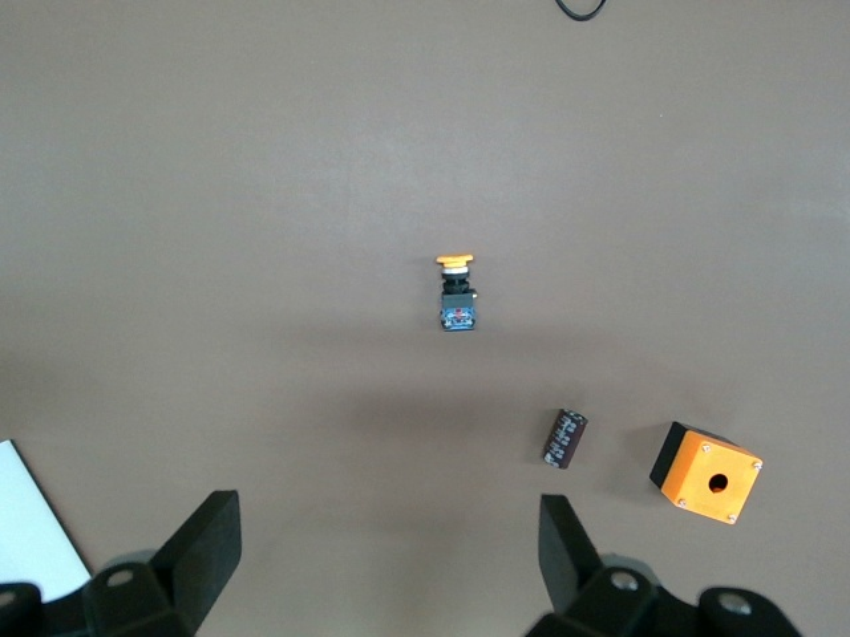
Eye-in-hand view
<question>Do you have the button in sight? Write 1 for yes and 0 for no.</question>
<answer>1</answer>
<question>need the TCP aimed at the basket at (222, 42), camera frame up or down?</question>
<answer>I don't see any basket in this image.</answer>
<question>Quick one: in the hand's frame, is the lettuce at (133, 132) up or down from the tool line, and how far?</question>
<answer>I can't see the lettuce here.</answer>
